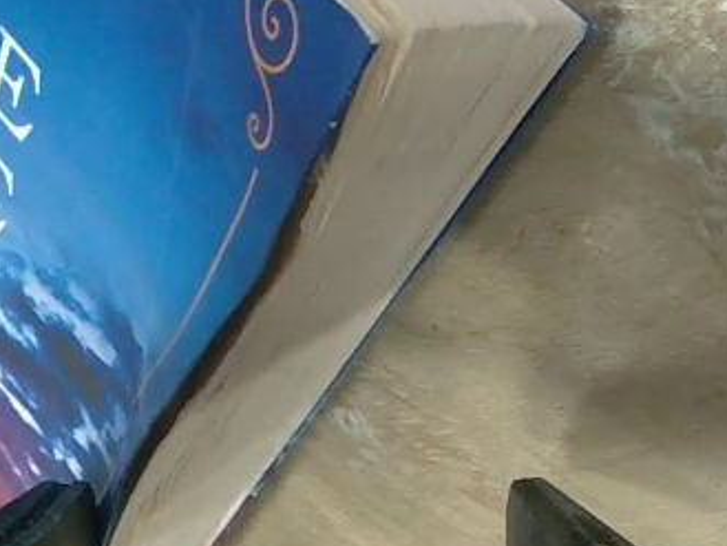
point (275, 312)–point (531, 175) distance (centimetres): 4.7
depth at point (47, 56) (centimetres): 12.9
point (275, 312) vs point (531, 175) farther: point (531, 175)
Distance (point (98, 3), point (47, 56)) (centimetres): 1.5
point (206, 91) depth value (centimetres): 10.8
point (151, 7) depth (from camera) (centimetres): 11.2
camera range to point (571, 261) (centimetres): 14.3
